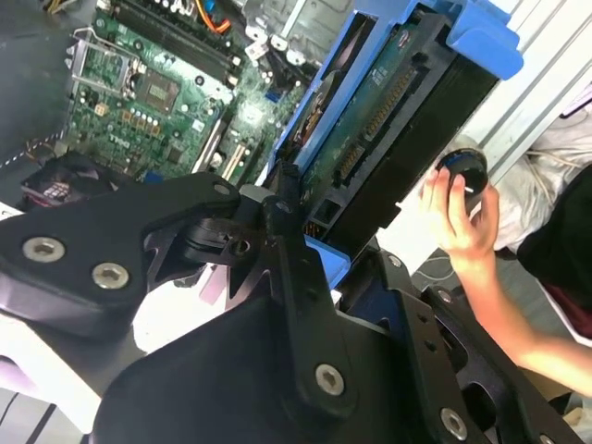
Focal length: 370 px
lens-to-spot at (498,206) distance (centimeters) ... 47
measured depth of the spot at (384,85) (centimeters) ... 11
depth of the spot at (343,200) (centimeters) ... 12
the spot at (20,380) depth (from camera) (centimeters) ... 7
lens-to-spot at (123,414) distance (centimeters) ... 5
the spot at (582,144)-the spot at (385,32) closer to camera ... spot at (385,32)
